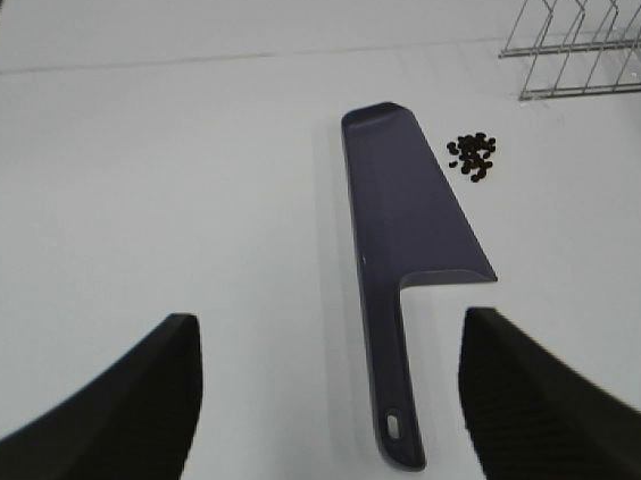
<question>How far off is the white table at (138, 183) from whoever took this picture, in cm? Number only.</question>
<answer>51.1</answer>
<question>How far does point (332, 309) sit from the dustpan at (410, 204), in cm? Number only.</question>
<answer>12.5</answer>
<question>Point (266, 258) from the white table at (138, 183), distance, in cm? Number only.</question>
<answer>14.4</answer>
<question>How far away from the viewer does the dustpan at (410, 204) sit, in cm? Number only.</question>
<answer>50.1</answer>
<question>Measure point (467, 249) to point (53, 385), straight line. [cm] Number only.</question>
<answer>33.3</answer>
